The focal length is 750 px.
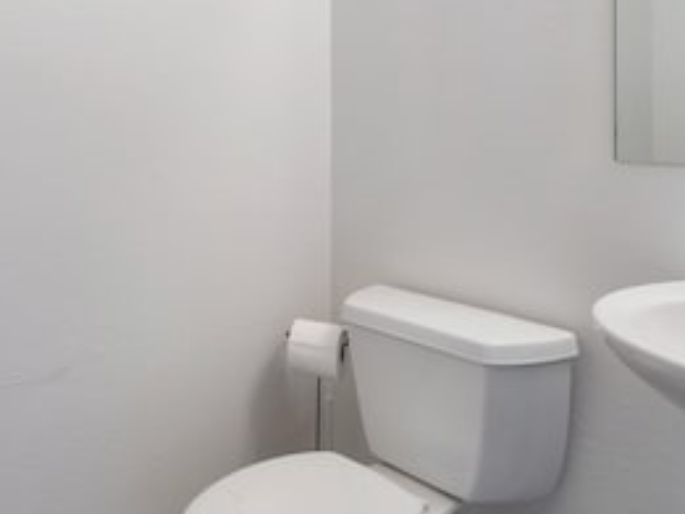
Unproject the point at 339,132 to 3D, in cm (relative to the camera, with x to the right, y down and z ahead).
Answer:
(-1, -32, 194)

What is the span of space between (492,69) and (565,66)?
0.15 m

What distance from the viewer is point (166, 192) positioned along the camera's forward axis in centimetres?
164

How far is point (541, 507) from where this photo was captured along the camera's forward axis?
1.72m

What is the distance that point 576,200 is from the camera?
1.55 metres

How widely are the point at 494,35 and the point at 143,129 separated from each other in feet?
2.52

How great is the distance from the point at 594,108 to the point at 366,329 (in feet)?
2.05

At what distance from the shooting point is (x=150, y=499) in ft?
5.69

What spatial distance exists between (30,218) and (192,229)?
40cm

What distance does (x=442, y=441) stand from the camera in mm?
1566

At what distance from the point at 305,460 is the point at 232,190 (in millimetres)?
618

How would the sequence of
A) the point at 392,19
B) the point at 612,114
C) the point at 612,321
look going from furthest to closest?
the point at 392,19 → the point at 612,114 → the point at 612,321

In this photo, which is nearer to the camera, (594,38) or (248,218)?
(594,38)

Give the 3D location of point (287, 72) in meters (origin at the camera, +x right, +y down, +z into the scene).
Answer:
(-0.14, -0.46, 1.84)

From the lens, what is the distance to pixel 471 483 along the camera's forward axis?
1545 millimetres

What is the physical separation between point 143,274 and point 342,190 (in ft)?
1.93

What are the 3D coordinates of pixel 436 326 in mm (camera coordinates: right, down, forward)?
(167, 124, 1544)

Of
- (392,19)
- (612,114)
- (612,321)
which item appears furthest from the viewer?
(392,19)

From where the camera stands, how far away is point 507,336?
1.50 m

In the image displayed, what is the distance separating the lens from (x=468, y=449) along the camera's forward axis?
5.02 feet

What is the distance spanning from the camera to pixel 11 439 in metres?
1.46

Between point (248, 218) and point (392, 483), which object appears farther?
point (248, 218)

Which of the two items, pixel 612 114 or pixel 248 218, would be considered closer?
pixel 612 114
